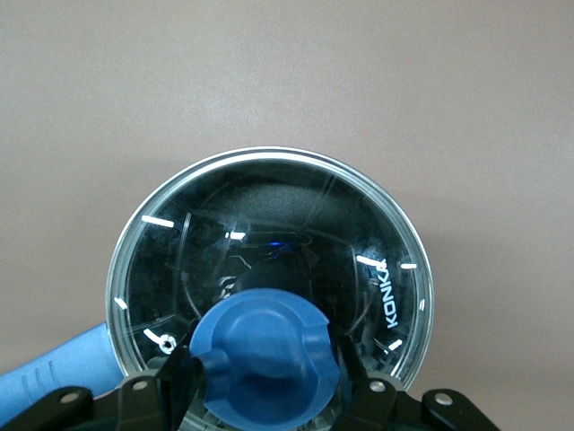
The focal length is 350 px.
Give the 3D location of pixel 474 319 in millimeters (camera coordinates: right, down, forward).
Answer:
(147, 79, 274)

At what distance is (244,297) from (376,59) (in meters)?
0.20

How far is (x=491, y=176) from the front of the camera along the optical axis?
0.26m

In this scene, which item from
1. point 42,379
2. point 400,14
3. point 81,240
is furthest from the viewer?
point 81,240

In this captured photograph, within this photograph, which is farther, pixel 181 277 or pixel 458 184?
pixel 458 184

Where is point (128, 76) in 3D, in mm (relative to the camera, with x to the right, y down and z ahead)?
(-116, -103, 248)

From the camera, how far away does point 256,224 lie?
0.18 metres

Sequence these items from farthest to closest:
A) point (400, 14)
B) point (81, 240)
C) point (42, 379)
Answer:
point (81, 240) > point (400, 14) > point (42, 379)

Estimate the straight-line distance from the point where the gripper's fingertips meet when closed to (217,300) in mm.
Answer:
37

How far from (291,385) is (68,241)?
8.50 inches

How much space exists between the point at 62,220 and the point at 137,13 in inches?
6.33

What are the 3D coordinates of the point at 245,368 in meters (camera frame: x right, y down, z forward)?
(-0.018, 0.060, 0.141)

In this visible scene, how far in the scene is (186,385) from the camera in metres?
0.14

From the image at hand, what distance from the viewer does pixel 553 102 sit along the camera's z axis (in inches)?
9.90

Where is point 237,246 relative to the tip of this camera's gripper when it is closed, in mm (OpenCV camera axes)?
(-17, -48, 19)

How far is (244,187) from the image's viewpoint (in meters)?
0.18

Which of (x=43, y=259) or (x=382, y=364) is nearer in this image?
(x=382, y=364)

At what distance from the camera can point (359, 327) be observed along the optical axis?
0.19m

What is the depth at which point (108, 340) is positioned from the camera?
0.19 meters

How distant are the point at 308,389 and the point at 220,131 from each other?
0.18 m

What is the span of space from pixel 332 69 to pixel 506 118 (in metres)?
0.13

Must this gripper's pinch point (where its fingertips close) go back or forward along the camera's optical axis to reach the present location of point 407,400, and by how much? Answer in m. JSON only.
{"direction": "back", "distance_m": 0.052}

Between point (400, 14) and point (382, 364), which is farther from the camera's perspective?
point (400, 14)

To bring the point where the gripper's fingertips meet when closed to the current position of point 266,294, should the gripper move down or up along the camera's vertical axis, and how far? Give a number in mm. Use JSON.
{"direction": "up", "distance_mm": 33}

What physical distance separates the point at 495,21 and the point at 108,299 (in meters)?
0.31

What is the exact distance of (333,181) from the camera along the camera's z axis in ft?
0.58

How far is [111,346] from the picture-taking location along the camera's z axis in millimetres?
182
